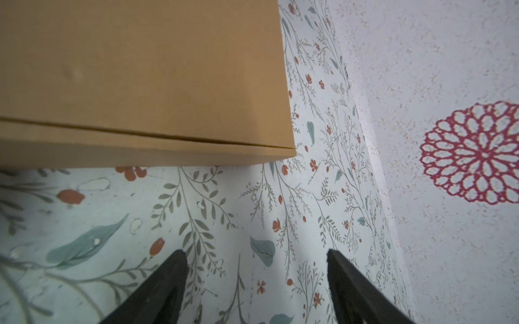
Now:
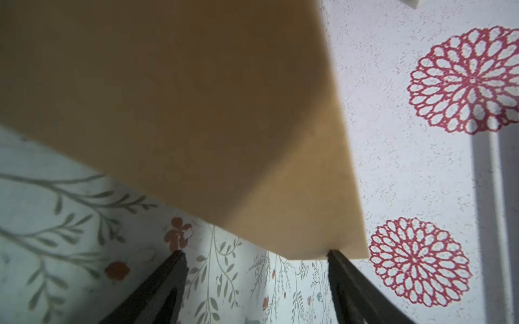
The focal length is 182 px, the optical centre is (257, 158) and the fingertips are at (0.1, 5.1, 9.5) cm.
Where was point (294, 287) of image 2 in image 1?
[318, 212]
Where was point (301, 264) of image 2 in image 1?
[323, 190]
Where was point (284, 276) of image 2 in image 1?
[299, 201]
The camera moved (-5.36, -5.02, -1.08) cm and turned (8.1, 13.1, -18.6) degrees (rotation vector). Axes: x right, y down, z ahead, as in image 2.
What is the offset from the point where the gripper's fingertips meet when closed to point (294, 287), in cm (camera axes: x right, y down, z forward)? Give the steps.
Same point in image 1: (318, 212)
Lens distortion: small
Corrected for the turn = (318, 212) rotated by (-8.1, -13.1, 18.6) degrees = (253, 249)
Shift in x = 253 - 294 = -41 px
Pixels from centre = 253 - 257 = -4 px
Depth = (focal length * move right - pixels from centre * move ahead) / shift = (182 * (-5.36) - (-4) * (-1.08)) / (-41) = (-975.52 - 4.32) / (-41) = -979.84 / (-41) = 23.9 cm
Right of the camera ≈ 4.9 cm
Down from the camera ≈ 15.9 cm
Offset = (right, down, depth) - fingertips = (4.9, 15.9, 23.9) - (0.1, 5.1, 9.5) = (4.8, 10.8, 14.4) cm
Between the fingers? no
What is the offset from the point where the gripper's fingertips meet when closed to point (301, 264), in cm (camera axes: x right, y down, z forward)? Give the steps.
Same point in image 1: (323, 190)
Lens distortion: small
Corrected for the turn = (323, 190) rotated by (-8.1, -13.1, 18.6) degrees = (264, 228)
Shift in x = 264 - 301 = -37 px
Pixels from centre = 264 - 257 = 7 px
Depth = (focal length * move right - pixels from centre * move ahead) / shift = (182 * (-5.36) - 7 * (-1.08)) / (-37) = (-975.52 - (-7.56)) / (-37) = -967.96 / (-37) = 26.2 cm
Right of the camera ≈ 6.4 cm
Down from the camera ≈ 14.3 cm
Offset = (right, down, depth) - fingertips = (6.4, 14.3, 26.2) - (0.1, 5.1, 9.5) = (6.3, 9.2, 16.7) cm
Between the fingers? no
